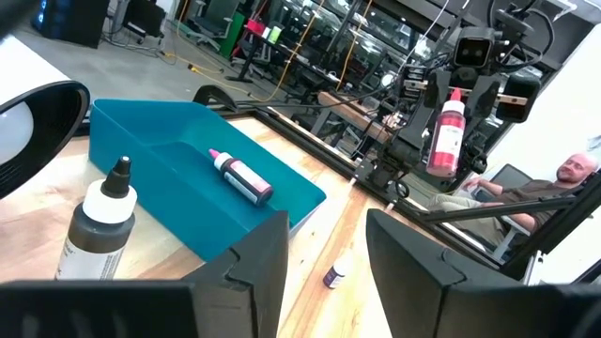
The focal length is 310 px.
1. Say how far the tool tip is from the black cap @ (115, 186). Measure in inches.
5.4
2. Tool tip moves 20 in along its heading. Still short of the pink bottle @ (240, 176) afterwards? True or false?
false
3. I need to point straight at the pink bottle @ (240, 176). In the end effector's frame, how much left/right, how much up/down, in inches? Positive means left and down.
[3.9, 3.9]
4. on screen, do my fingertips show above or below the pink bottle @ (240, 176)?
below
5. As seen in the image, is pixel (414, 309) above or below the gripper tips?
below
